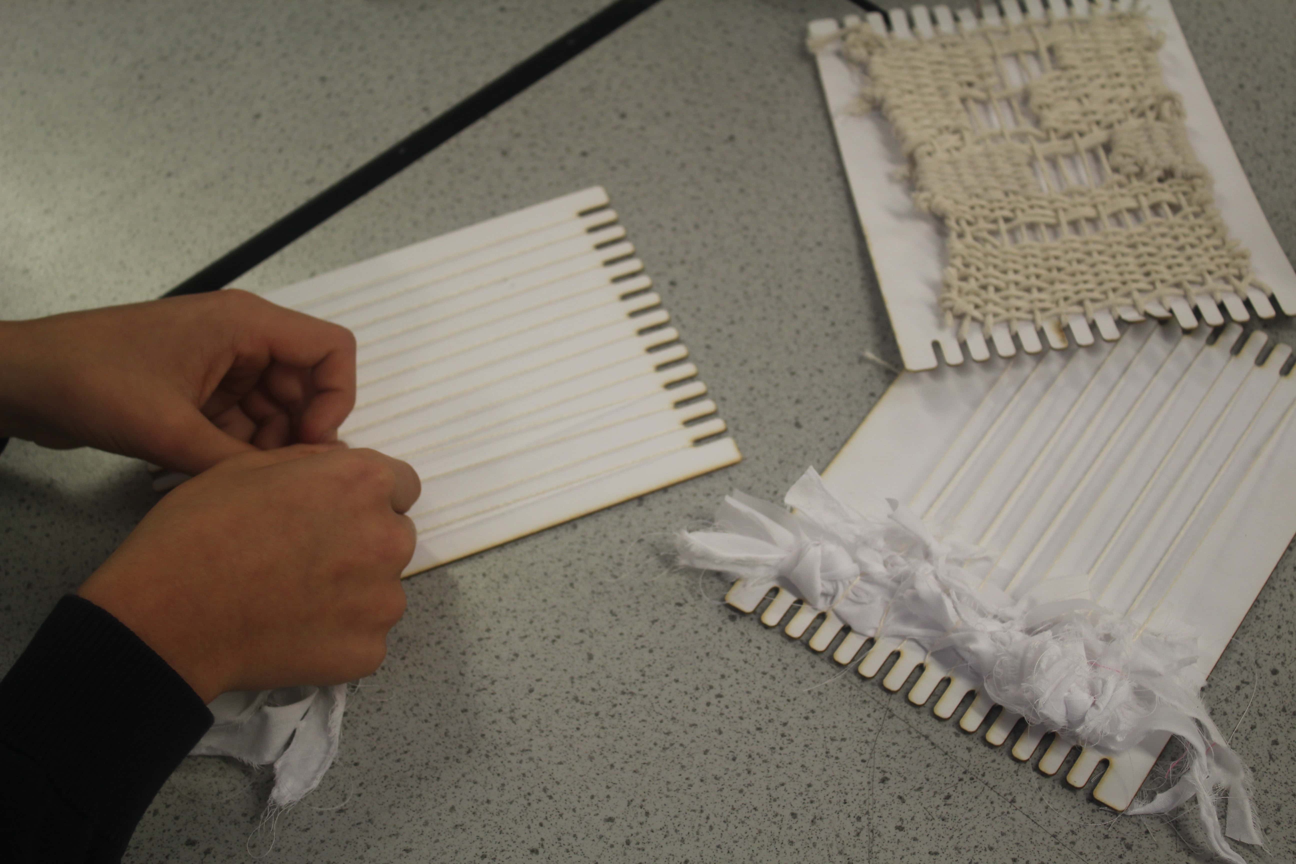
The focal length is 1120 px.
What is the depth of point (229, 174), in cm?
38.5
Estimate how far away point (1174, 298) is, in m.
0.343
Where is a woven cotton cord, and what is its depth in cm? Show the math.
Pixel: (1050, 167)
Endpoints: (852, 23), (1244, 295)
Apparent size = sqrt((1244 - 852)^2 + (295 - 23)^2) = 477 px
Physical size: about 15.5 cm
Depth = focal length * physical size / apparent size = 1120 * 15.5 / 477 = 36.4 cm
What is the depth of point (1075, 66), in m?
0.380
